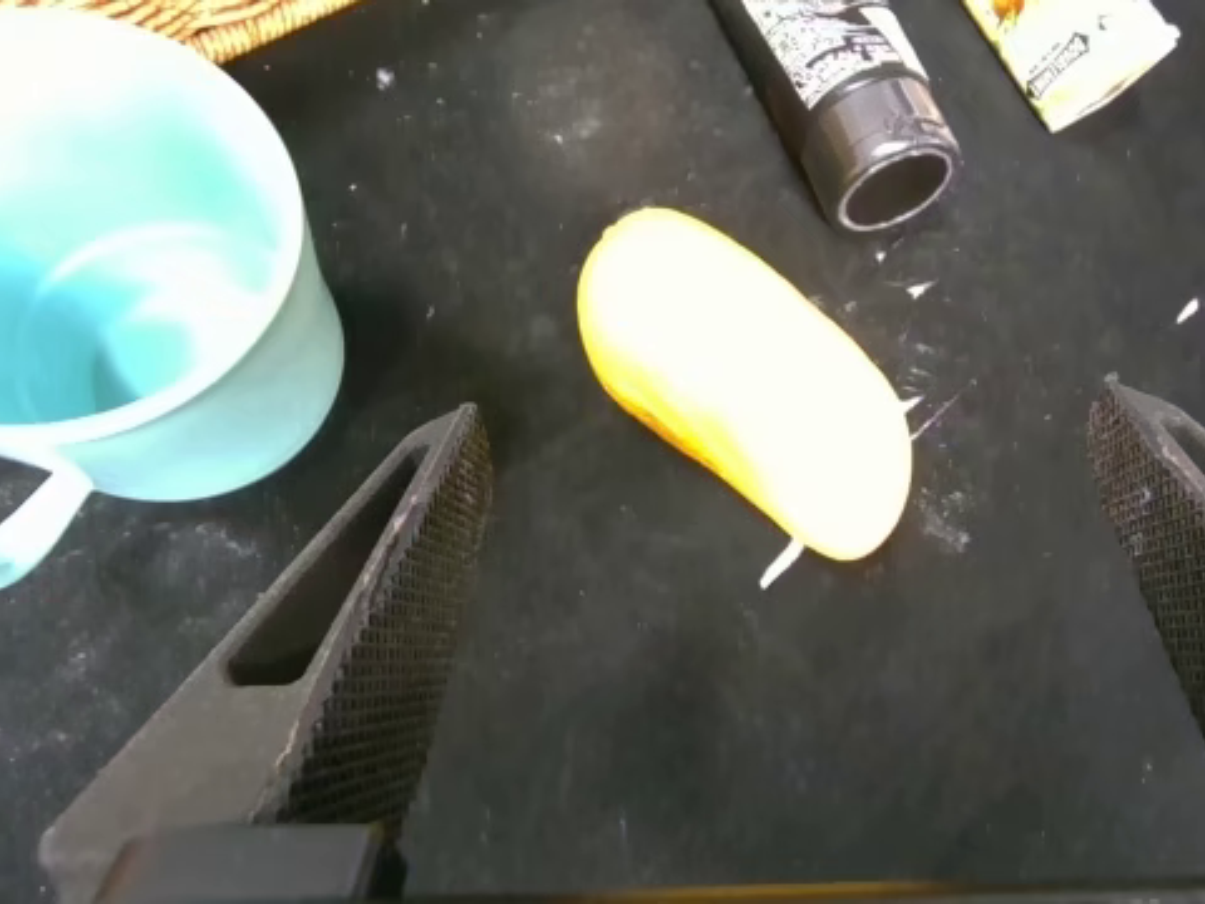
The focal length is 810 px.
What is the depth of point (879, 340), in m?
0.290
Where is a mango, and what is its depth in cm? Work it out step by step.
Position in the image: (744, 377)
Opposite edges: (591, 251), (901, 506)
Size in the image = √((901 - 591)² + (506 - 251)²) = 401 px
True size ≈ 11.6 cm
Distance from the camera = focal length · true size / size in the image = 810 · 11.6 / 401 = 23.4 cm
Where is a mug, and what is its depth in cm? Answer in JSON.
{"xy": [109, 277], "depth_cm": 20.8}
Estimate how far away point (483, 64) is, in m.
0.268
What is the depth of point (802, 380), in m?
0.227
